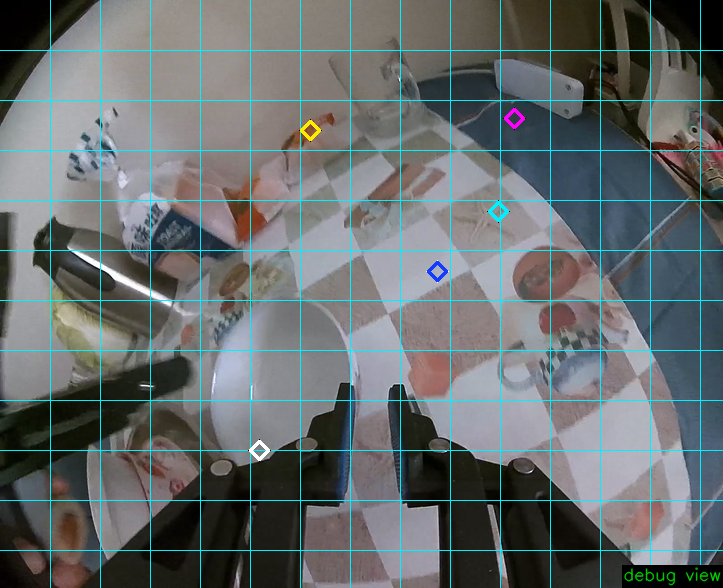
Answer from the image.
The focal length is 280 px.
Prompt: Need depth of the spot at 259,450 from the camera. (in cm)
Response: ~16.2 cm

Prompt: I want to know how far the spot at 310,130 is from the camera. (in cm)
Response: ~28.5 cm

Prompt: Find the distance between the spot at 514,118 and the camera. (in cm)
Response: ~21.0 cm

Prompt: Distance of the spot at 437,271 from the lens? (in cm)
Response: ~19.3 cm

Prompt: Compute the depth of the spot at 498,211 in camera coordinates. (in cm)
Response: ~18.7 cm

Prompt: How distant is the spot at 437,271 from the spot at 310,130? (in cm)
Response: ~25.2 cm

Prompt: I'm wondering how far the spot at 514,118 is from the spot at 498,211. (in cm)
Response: ~14.8 cm

